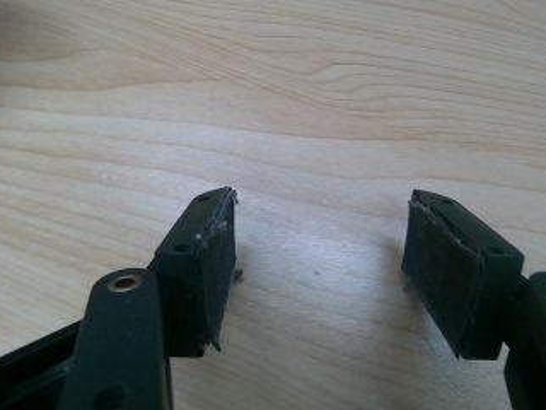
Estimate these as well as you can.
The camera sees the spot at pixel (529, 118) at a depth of 5.2 inches.
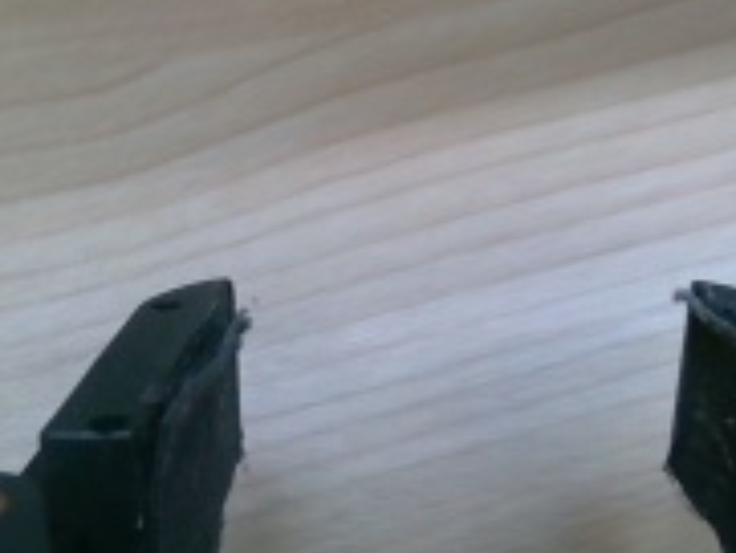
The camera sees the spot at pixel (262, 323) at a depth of 5.1 inches.
